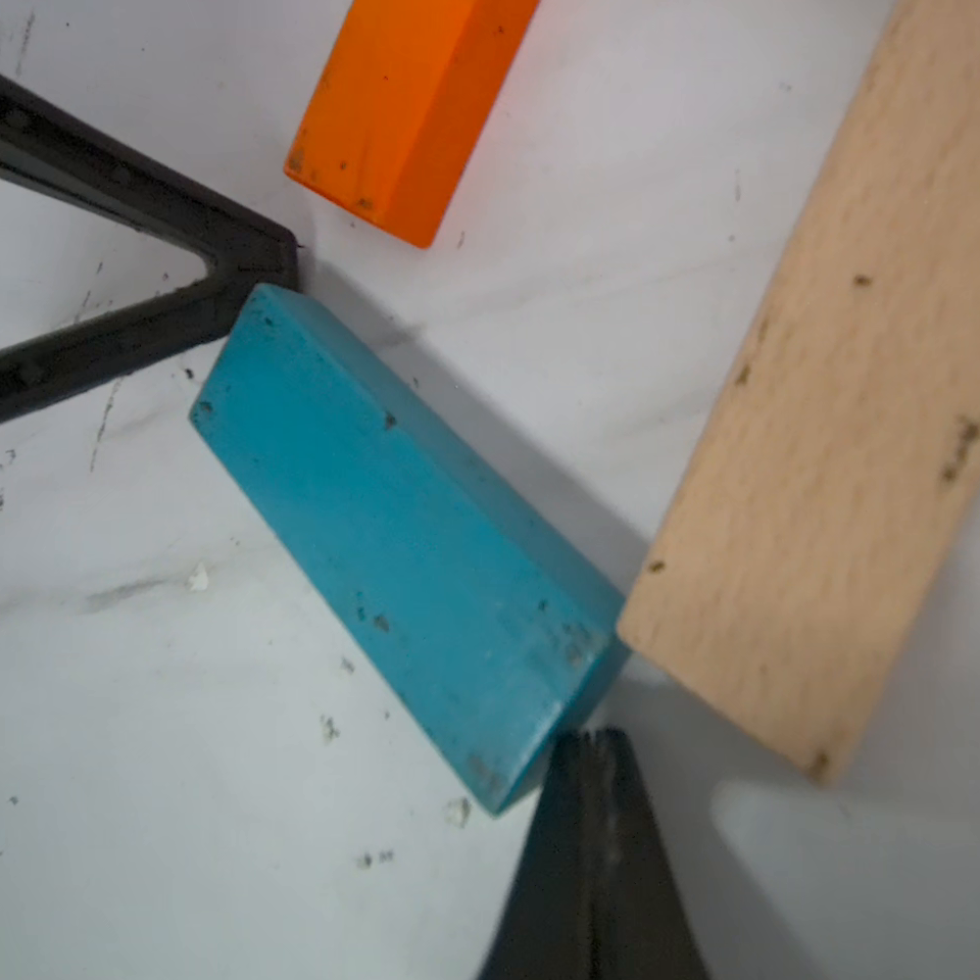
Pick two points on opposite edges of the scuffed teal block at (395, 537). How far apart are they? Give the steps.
Actual span ≈ 3.1 cm
Edge pixels: (321, 594), (489, 466)
Apparent span = √((489 - 321)² + (594 - 466)²) = 211 px
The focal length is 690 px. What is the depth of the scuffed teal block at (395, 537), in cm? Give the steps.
Distance = focal length × actual span / apparent span = 690 × 3.1 / 211 = 10.1 cm
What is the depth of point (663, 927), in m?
0.065
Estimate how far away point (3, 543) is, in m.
0.175
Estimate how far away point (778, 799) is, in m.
0.089
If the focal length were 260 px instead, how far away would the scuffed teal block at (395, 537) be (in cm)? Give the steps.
Distance = focal length × actual span / apparent span = 260 × 3.1 / 211 = 3.8 cm
